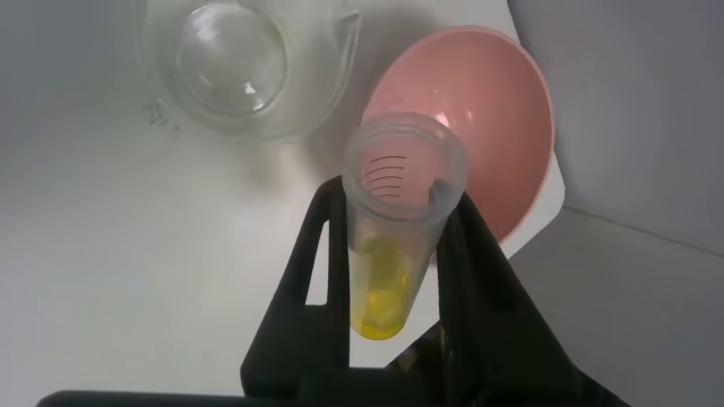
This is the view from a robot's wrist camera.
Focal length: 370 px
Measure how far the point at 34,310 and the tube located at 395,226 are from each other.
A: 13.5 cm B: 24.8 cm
B
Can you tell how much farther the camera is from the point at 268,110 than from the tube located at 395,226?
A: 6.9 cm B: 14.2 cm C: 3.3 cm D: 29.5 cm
B
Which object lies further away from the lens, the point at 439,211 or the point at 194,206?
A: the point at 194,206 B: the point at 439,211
A
